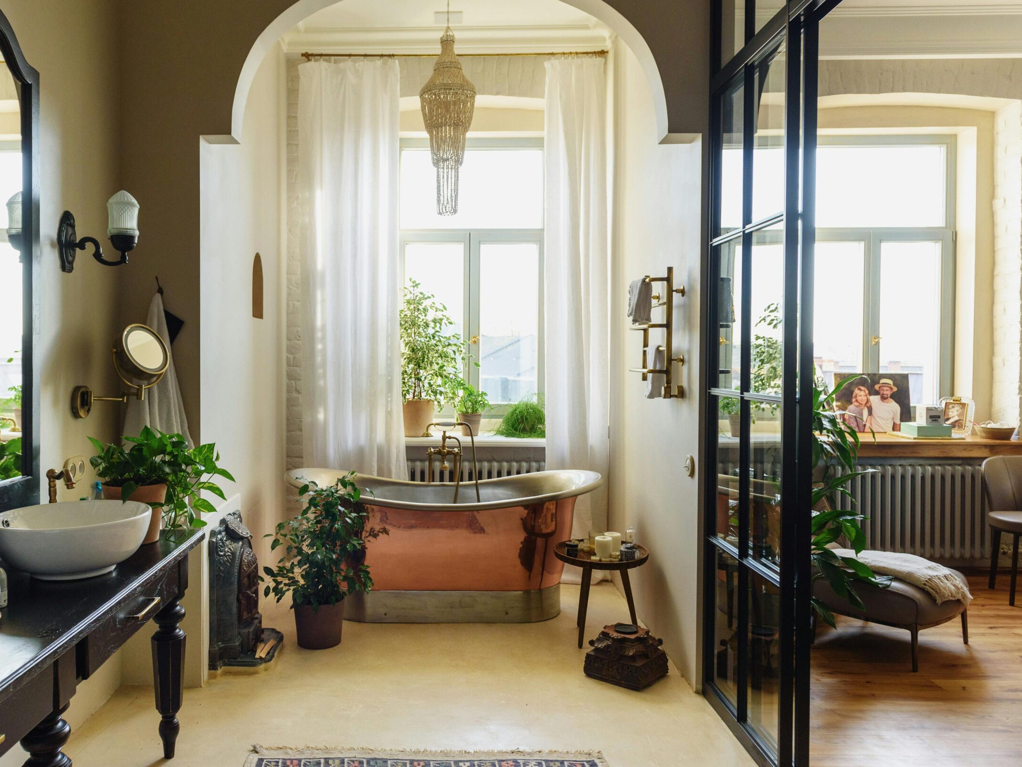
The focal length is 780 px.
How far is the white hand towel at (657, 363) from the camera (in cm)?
326.6
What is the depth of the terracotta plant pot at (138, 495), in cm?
238.7
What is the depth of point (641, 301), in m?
3.344
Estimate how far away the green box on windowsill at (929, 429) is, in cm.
452.3
